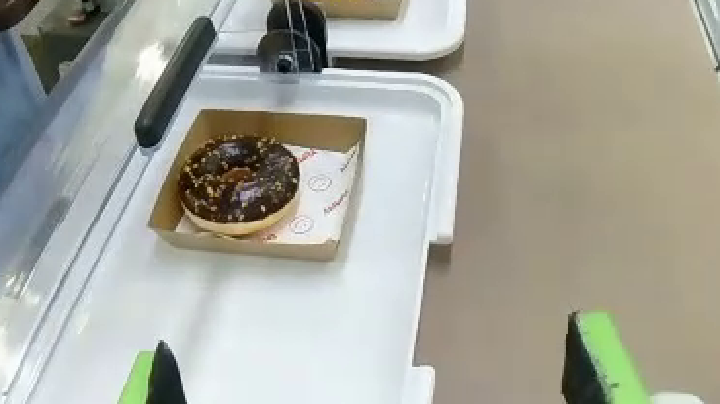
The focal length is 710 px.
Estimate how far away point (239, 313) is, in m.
0.472
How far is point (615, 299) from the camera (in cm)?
45.2
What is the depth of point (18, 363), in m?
0.255
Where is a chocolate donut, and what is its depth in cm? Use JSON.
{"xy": [239, 180], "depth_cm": 52.0}
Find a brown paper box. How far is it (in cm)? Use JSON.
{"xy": [324, 131], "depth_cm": 57.2}
